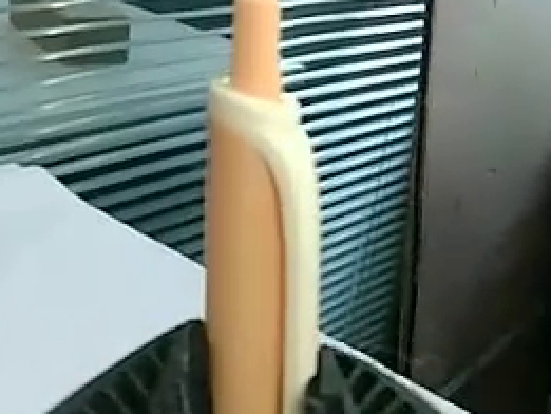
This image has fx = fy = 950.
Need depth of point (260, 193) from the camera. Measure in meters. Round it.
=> 0.12 m
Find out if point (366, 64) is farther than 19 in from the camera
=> Yes
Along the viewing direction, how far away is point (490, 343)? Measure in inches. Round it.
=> 55 in
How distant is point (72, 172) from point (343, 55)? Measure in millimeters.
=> 356 mm
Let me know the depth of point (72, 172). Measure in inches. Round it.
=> 33 in
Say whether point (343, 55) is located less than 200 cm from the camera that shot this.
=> Yes
